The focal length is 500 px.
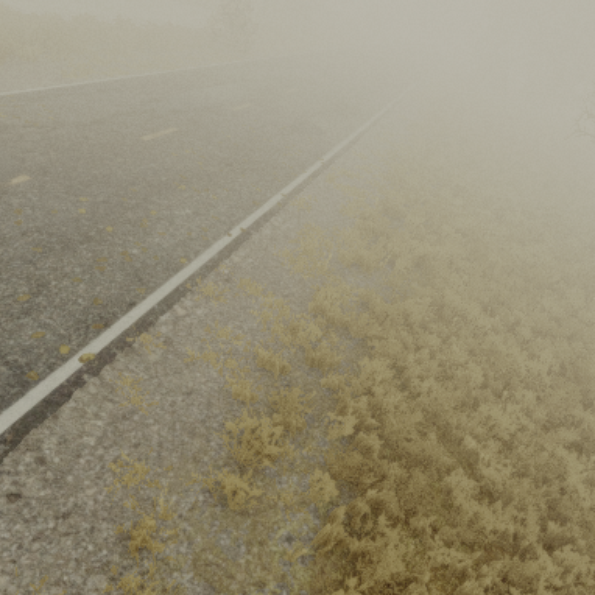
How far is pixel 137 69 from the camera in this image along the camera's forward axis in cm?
1821

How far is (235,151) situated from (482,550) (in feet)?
36.1

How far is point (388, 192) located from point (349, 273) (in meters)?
5.55

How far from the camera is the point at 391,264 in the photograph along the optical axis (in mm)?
11355

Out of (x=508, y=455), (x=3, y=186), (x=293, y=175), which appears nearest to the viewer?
(x=508, y=455)

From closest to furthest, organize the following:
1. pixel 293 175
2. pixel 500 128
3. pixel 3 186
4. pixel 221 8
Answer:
pixel 3 186 → pixel 293 175 → pixel 221 8 → pixel 500 128

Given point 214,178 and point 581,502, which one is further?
point 214,178

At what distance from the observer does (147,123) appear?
13.3 meters

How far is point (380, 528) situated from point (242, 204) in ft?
25.1

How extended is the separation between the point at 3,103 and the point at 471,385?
39.9 ft

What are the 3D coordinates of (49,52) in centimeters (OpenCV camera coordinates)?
(-835, -834, 1700)

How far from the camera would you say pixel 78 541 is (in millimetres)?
4945

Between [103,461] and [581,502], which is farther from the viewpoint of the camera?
[581,502]

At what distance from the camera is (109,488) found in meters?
5.36

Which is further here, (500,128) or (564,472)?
(500,128)

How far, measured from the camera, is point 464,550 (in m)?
6.12

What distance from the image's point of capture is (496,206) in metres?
17.2

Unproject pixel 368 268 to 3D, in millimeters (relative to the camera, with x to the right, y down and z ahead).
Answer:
(1547, -648, 10621)

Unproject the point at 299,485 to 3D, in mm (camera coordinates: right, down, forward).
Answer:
(47, 2208, 6053)

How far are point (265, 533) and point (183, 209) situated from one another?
22.0 feet

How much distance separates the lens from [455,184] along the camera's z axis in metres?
17.0

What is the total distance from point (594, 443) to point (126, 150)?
436 inches

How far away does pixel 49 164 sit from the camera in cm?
1005
